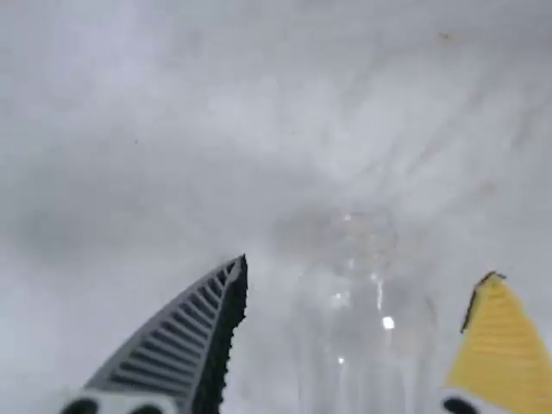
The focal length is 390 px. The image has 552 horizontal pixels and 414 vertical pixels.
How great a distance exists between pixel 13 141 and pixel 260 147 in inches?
2.97

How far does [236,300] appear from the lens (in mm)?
110

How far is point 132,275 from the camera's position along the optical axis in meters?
0.136

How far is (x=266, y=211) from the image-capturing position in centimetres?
12.9

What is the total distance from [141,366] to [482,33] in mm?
122

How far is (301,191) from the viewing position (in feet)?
0.413

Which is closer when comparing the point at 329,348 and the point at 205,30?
the point at 205,30

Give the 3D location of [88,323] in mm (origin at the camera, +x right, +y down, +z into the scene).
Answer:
(-69, 43, 143)

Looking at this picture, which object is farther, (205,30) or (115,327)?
(115,327)

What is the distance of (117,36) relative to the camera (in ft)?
0.359

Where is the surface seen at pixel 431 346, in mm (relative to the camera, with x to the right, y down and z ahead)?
(57, 52, 144)

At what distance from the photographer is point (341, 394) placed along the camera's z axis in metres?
0.147

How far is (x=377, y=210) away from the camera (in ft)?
0.423

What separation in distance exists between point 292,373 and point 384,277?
0.175 feet

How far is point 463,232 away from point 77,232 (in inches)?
5.11

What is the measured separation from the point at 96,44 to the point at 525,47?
0.400ft

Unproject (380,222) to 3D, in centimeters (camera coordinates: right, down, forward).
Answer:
(3.5, 0.5, 13.1)

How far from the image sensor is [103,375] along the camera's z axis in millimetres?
79

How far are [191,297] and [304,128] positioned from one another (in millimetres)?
59

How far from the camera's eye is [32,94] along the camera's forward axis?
11.4cm
